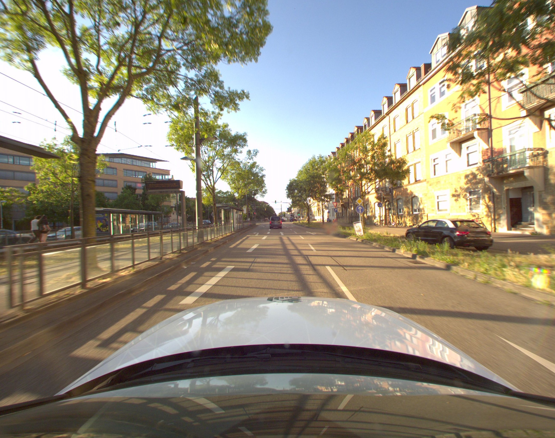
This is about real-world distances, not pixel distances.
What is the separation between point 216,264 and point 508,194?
1961 cm

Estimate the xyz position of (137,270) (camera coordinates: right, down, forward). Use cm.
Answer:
(-375, 136, 542)

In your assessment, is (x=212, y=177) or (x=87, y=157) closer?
(x=87, y=157)

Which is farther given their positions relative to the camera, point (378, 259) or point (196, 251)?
point (196, 251)

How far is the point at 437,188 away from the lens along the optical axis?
20.3m

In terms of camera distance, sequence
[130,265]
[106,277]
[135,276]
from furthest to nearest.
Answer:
[130,265], [135,276], [106,277]

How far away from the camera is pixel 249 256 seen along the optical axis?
8.50 m

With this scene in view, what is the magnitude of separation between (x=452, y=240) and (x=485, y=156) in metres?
11.9

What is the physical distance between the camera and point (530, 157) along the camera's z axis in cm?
1290

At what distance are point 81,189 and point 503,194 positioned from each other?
22415mm

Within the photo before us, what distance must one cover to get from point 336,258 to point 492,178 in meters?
14.9

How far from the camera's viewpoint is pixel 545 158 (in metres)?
12.2

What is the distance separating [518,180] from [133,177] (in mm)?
78322

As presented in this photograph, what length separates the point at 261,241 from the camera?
14110 mm

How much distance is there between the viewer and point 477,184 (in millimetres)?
16286

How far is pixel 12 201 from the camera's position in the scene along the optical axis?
30.1 metres

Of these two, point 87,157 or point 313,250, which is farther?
point 313,250

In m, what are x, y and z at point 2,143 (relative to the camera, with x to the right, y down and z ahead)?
(-3.75, -0.99, 2.79)

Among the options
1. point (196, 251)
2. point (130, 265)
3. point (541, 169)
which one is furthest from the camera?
point (541, 169)

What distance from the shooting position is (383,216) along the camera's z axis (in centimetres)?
2993

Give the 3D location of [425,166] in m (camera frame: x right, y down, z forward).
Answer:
(15.03, -5.33, 21.62)

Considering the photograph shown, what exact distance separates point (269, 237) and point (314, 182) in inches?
516

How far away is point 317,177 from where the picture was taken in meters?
27.3
